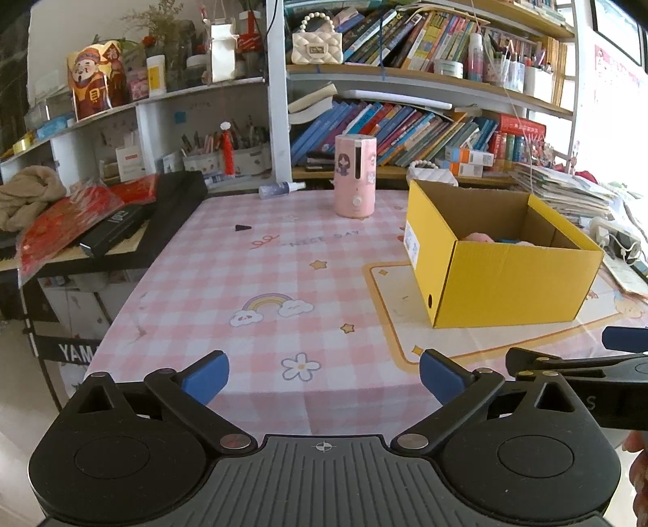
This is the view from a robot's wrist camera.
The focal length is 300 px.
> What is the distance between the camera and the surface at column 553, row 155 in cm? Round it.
76 centimetres.
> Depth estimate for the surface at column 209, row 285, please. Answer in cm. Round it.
42 centimetres.
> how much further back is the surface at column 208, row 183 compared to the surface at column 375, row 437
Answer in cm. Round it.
73 centimetres.
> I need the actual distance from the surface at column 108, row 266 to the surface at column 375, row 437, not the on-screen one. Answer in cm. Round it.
64 centimetres.
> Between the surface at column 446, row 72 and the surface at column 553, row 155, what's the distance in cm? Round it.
51 centimetres.
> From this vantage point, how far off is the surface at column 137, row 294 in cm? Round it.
40 centimetres.
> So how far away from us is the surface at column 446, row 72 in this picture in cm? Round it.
61 centimetres.
